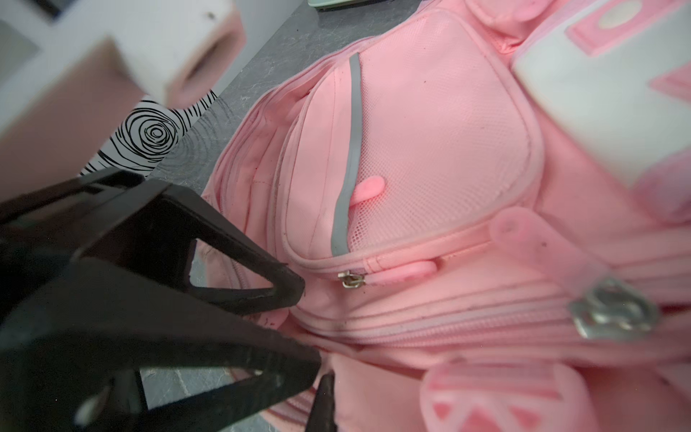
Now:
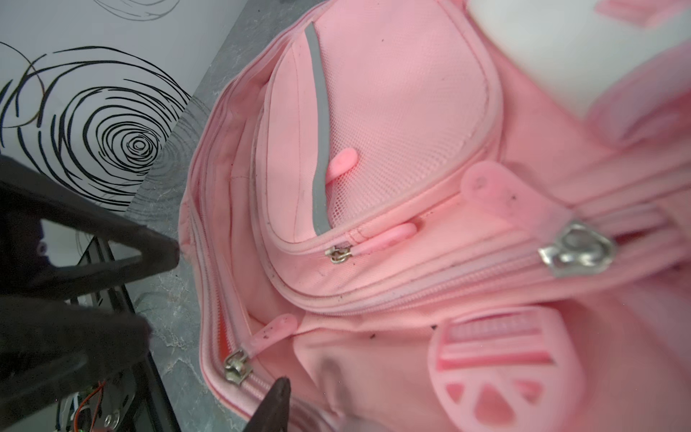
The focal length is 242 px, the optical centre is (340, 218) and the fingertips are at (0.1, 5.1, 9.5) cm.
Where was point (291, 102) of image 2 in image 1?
[325, 122]
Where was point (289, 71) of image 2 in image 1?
[328, 93]
